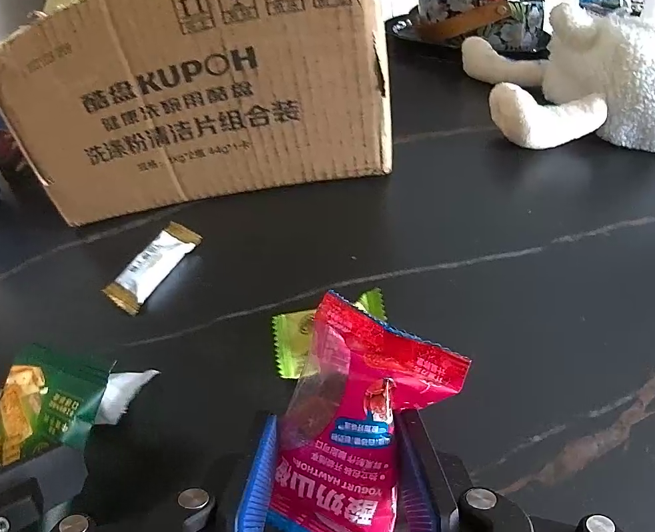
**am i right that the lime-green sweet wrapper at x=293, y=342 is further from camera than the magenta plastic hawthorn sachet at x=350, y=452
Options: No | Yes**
Yes

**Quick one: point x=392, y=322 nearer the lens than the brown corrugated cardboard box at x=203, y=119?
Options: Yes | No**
Yes

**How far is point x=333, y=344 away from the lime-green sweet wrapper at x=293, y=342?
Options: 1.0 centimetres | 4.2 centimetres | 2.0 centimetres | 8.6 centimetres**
4.2 centimetres

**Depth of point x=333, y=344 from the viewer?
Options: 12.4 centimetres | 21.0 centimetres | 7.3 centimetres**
12.4 centimetres

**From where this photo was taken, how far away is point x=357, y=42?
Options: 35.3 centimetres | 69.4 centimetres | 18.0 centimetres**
18.0 centimetres

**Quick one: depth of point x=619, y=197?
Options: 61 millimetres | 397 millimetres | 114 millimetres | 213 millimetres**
213 millimetres

